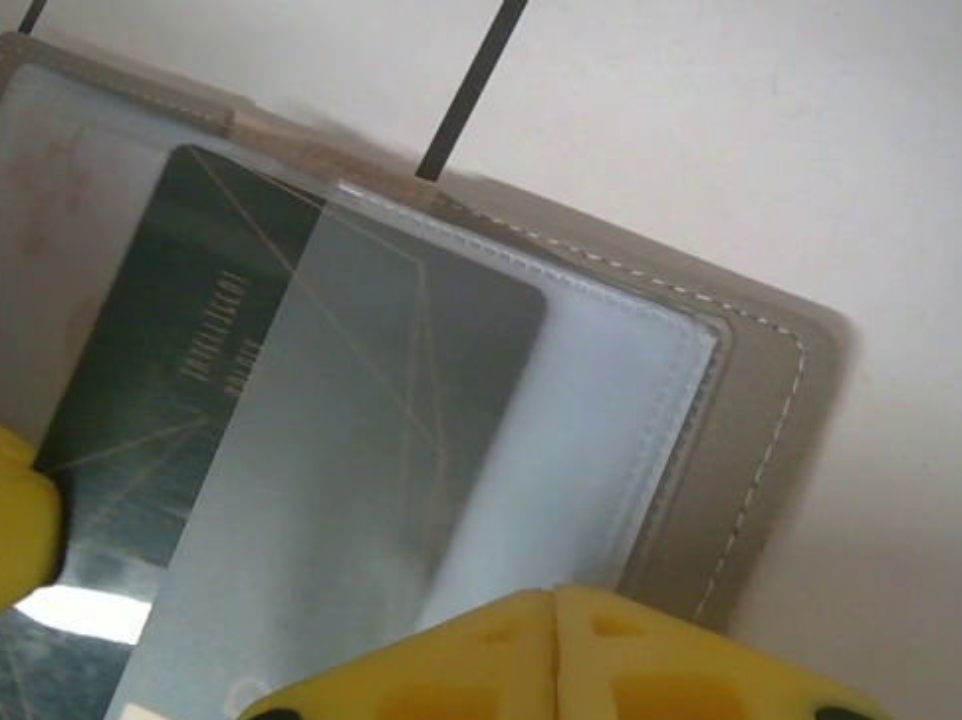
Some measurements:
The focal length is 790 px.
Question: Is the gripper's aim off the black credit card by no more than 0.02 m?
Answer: No

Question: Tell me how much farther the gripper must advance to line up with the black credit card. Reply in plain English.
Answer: Looking down the gripper's axis, the fingertips are behind the black credit card by 0.023 m.

